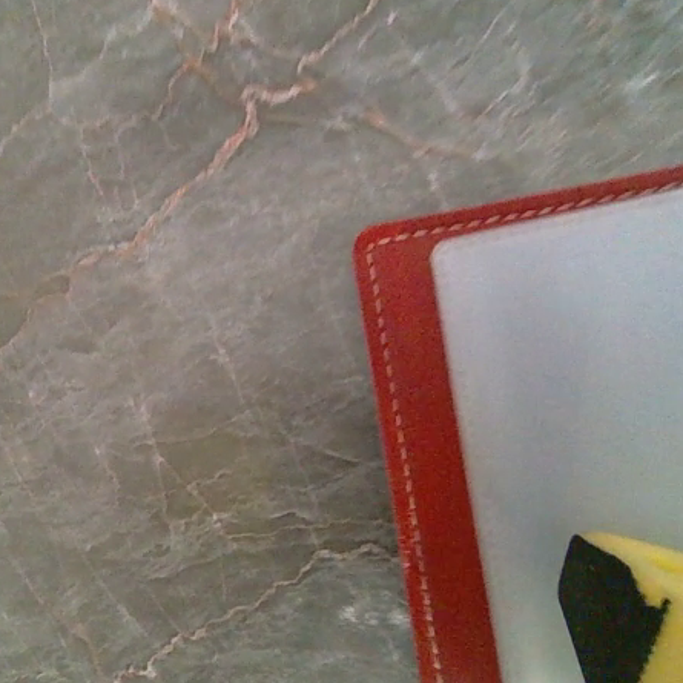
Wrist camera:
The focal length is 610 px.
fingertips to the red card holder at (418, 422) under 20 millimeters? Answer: No.
